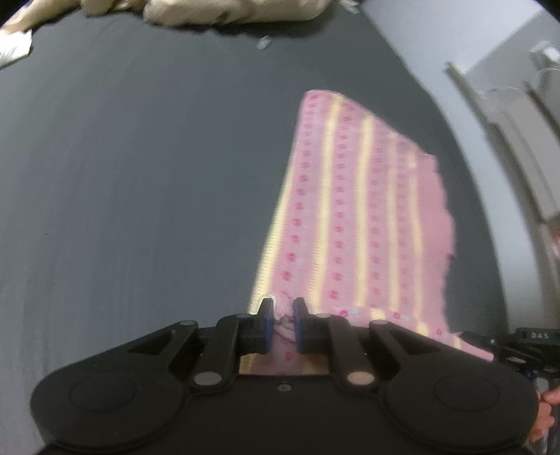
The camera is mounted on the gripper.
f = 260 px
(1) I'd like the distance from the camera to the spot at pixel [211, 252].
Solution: 20.2 cm.
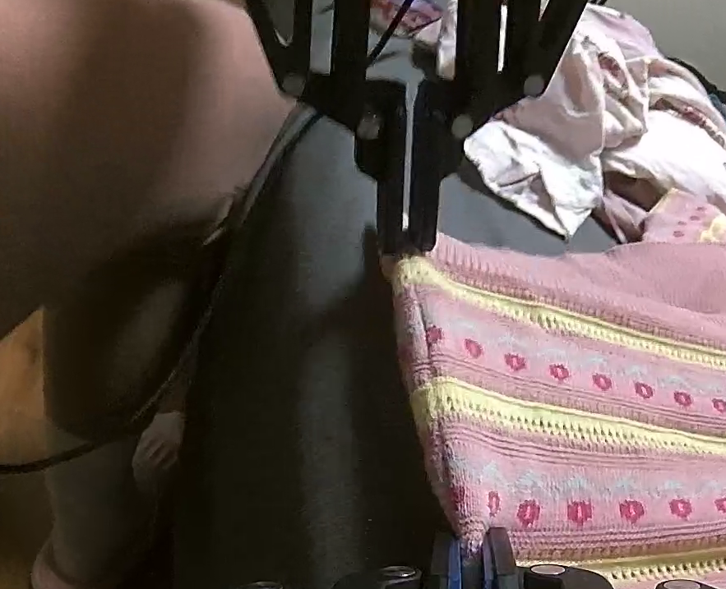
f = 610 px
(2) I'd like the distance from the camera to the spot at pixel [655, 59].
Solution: 41.5 cm.
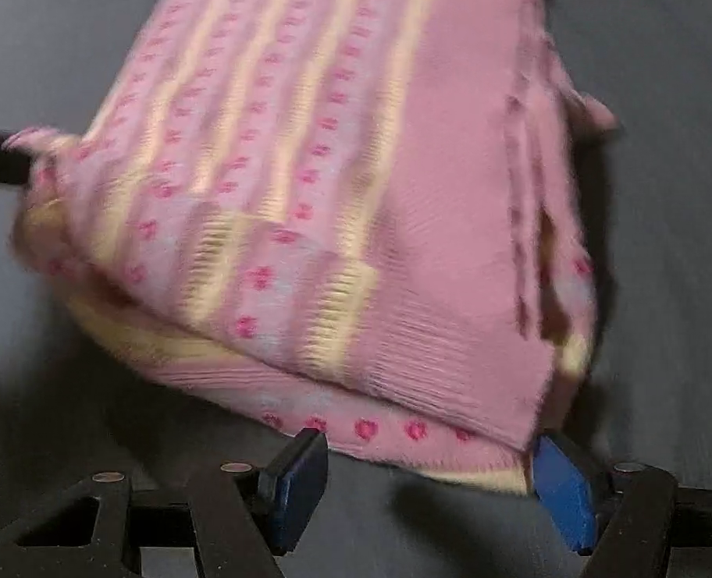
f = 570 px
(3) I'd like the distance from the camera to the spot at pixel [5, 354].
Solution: 30.5 cm.
